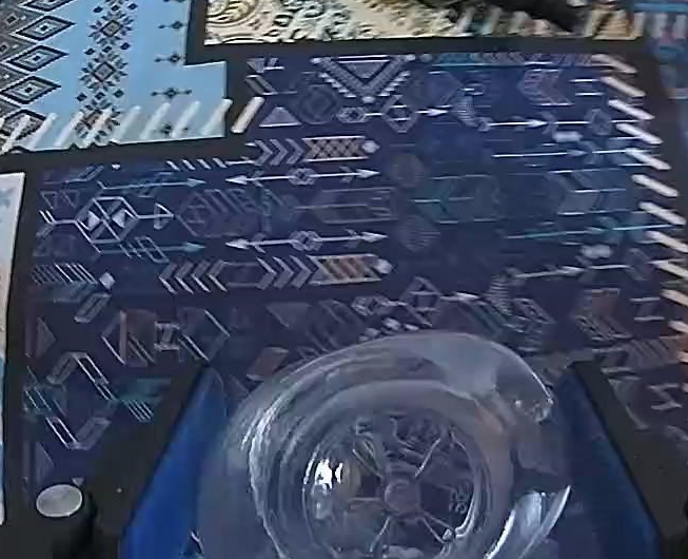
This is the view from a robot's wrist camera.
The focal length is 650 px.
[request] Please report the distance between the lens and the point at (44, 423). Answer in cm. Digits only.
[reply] 15.9
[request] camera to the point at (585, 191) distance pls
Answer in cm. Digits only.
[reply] 18.6
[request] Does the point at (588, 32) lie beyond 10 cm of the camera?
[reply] Yes.
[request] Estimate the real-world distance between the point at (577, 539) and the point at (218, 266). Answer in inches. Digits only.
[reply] 4.7
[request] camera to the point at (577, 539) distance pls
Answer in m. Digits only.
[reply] 0.152
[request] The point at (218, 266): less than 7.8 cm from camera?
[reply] No.
